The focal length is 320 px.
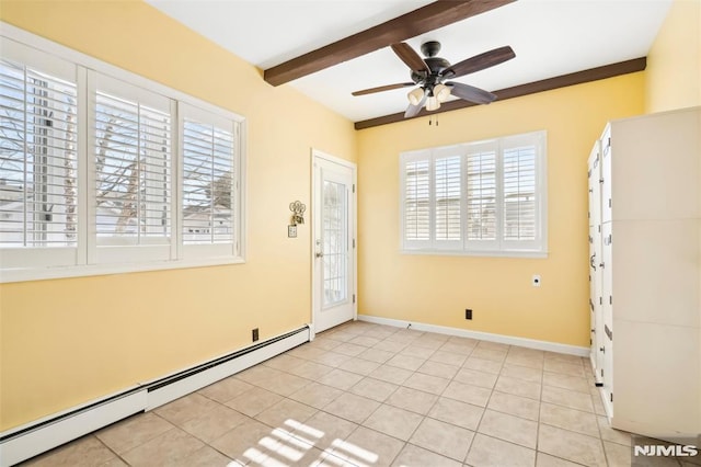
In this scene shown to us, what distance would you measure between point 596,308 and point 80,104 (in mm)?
4150

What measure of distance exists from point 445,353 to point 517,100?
2926mm

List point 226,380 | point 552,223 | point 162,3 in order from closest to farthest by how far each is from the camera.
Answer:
point 162,3, point 226,380, point 552,223

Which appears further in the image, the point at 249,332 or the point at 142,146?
the point at 249,332

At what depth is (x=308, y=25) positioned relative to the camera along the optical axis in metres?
2.60

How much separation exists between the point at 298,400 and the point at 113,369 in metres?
1.29

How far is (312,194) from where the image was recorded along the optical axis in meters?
3.97

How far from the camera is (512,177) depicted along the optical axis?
367 centimetres

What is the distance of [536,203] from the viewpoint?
355cm

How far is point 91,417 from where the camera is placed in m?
2.03

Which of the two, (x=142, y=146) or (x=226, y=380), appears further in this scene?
(x=226, y=380)

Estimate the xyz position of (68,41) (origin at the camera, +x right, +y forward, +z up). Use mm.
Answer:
(-1740, 1990, 1186)

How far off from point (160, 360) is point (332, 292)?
2.27m

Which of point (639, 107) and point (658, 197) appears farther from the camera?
point (639, 107)

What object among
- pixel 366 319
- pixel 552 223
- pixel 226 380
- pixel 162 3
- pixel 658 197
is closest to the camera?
pixel 658 197

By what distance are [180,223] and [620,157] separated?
3.14 meters

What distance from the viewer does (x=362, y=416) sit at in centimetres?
226

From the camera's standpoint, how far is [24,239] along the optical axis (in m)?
1.82

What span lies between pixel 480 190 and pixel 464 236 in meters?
0.58

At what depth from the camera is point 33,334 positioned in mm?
1843

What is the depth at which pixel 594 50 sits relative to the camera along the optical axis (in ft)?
9.61

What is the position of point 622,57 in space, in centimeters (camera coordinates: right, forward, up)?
(256, 303, 165)

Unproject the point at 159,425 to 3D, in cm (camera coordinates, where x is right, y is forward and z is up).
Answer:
(-127, 214, -128)
